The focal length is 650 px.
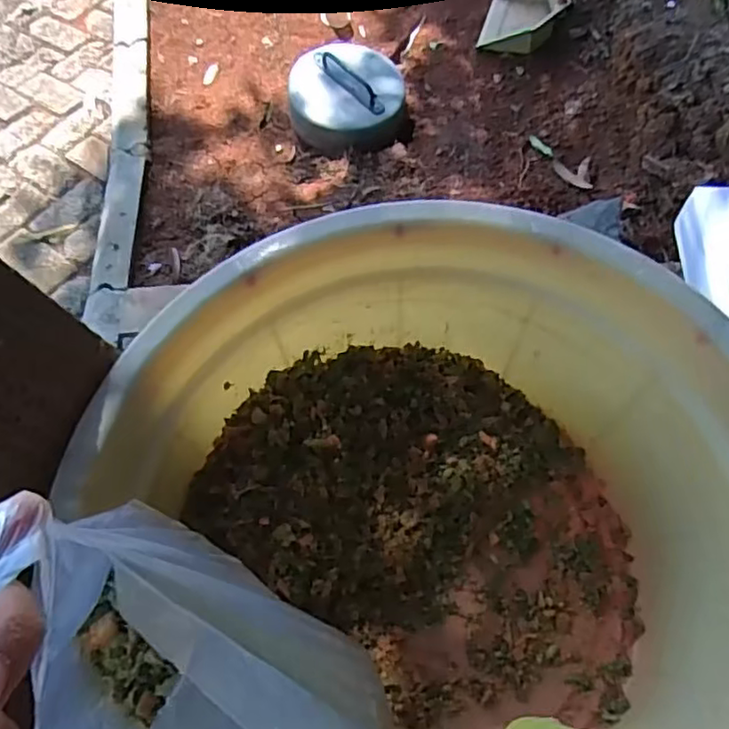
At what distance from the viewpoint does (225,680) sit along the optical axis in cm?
23.7

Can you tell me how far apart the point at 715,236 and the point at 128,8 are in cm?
182.6

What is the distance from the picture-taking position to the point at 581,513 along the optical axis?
2.167 ft

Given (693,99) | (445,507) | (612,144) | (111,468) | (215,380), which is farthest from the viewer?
(612,144)

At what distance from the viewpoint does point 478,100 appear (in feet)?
5.900

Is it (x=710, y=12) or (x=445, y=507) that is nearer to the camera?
(x=445, y=507)

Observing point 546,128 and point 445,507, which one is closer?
point 445,507

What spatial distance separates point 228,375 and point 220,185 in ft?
3.888

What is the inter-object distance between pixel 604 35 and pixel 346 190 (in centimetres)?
85.1

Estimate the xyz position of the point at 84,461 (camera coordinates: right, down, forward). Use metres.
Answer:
(-0.202, 0.070, 0.466)

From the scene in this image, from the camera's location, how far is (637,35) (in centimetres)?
169.6

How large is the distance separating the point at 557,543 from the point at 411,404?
0.201 m

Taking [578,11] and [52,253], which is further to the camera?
[578,11]

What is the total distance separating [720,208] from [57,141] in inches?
65.92

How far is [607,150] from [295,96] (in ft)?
2.700

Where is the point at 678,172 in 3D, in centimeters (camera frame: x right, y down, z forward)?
(72.5, -44.4, 149.1)

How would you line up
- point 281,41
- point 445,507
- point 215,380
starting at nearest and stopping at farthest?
point 215,380 → point 445,507 → point 281,41

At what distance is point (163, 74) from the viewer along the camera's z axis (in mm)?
1797

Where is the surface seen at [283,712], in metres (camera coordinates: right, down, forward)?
(-0.032, 0.139, 0.258)

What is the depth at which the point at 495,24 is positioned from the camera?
1874mm

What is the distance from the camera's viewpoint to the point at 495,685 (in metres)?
0.597

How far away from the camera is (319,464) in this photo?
608 mm

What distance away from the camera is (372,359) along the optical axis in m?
0.667
